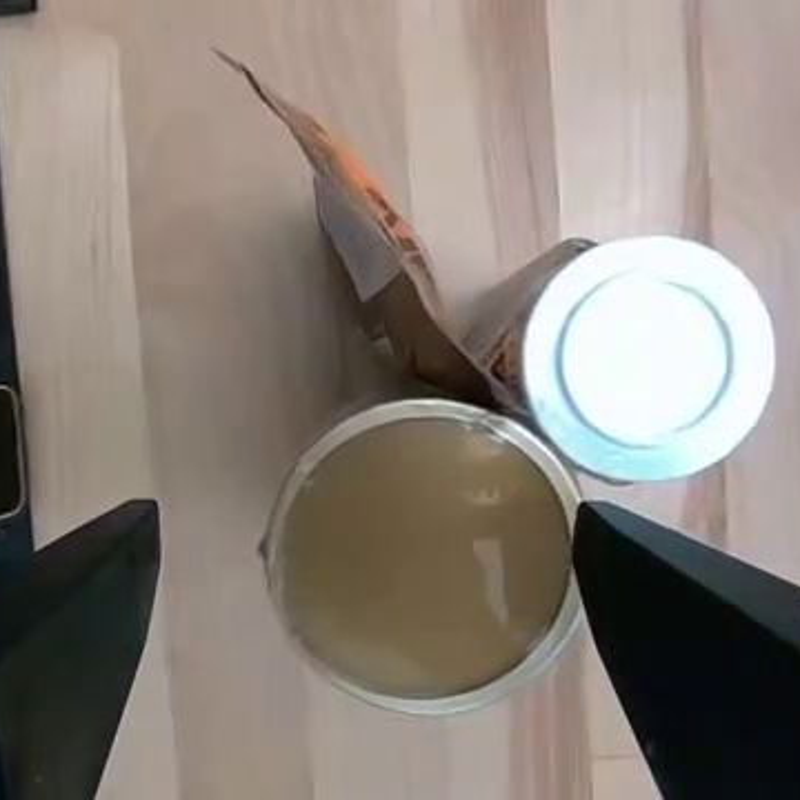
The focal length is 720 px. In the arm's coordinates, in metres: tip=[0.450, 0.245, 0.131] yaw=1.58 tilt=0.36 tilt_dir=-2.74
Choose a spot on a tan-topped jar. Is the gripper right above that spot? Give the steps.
Tan-topped jar: pixel (418, 552)
Going straight down, the gripper lands at: (374, 505)
Offset right in the image ≈ 0.008 m
Offset up in the image ≈ -0.009 m
Image right, in the arm's axes = (cos(yaw), sin(yaw)) = (cos(1.58), sin(1.58)) = (-0.009, 1.000)
Image up, in the arm's axes = (-sin(yaw), cos(yaw)) = (-1.000, -0.009)
Move = offset right × image right + offset up × image up = 0.008 × (-0.009, 1.000) + (-0.009) × (-1.000, -0.009) = (0.009, 0.008) m
Target = tip + move = (0.450, 0.245) + (0.009, 0.008) = (0.459, 0.253) m
Distance to move = √(0.009² + 0.008²) = 0.012 m
Lined up (within 0.02 m)? 0.012 < 0.02, so yes
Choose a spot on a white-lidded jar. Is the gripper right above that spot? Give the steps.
White-lidded jar: pixel (647, 354)
Going straight down, the gripper lands at: (374, 505)
Offset right in the image ≈ 0.048 m
Offset up in the image ≈ 0.027 m
Image right, in the arm's axes = (cos(yaw), sin(yaw)) = (cos(1.58), sin(1.58)) = (-0.009, 1.000)
Image up, in the arm's axes = (-sin(yaw), cos(yaw)) = (-1.000, -0.009)
Move = offset right × image right + offset up × image up = 0.048 × (-0.009, 1.000) + 0.027 × (-1.000, -0.009) = (-0.027, 0.048) m
Target = tip + move = (0.450, 0.245) + (-0.027, 0.048) = (0.423, 0.293) m
Distance to move = √((-0.027)² + 0.048²) = 0.055 m
Lined up (within 0.02 m)? 0.055 ≥ 0.02, so no
